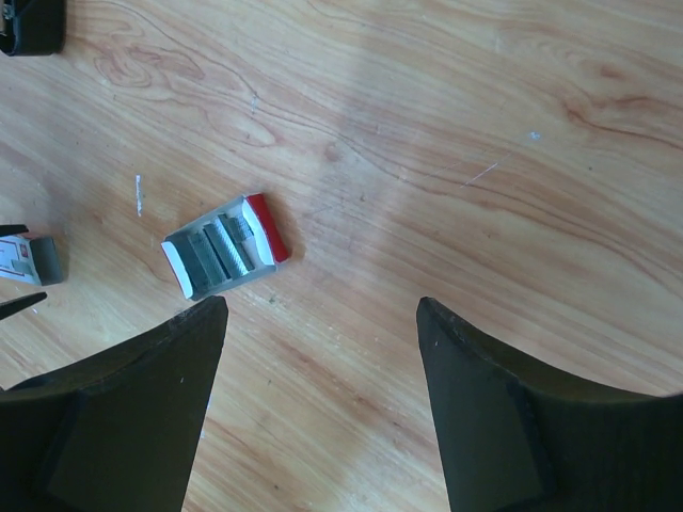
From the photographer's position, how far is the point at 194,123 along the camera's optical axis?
218mm

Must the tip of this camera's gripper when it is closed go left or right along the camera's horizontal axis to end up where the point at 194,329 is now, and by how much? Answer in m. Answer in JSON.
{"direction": "left", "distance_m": 0.035}

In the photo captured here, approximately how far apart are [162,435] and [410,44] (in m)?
0.16

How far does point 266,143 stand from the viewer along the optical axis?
0.664 ft

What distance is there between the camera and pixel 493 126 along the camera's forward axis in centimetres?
15.6

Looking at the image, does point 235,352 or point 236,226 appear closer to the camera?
point 236,226

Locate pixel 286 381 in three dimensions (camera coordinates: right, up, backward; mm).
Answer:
(-30, -75, -241)

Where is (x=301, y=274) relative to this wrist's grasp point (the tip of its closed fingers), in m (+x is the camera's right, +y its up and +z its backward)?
(-0.013, 0.008, -0.066)

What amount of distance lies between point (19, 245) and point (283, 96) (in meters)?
0.24

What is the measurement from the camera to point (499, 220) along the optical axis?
6.47 inches

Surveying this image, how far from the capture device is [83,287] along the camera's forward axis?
30.7 centimetres

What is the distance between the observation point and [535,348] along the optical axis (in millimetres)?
172

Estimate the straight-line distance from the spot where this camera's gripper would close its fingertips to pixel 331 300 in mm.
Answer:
62

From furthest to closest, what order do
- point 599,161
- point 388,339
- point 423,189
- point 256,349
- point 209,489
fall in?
point 209,489 > point 256,349 > point 388,339 > point 423,189 > point 599,161

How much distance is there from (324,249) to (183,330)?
4.03 inches

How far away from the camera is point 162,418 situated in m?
0.10

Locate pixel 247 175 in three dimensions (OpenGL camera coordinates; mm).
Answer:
(-47, 40, -213)

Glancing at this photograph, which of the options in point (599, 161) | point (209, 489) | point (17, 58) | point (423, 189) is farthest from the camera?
point (209, 489)

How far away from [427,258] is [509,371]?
0.337 feet

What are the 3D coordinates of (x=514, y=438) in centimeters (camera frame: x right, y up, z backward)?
(3.0, -3.2, -7.0)

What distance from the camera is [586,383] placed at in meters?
0.08

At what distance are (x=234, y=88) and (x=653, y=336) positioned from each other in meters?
0.21

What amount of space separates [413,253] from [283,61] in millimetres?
104

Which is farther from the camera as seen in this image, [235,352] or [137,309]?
[137,309]

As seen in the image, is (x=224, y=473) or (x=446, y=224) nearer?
(x=446, y=224)

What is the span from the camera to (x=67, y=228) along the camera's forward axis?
11.64 inches

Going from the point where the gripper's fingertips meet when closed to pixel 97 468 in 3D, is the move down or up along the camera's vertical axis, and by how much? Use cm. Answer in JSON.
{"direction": "down", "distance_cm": 1.8}
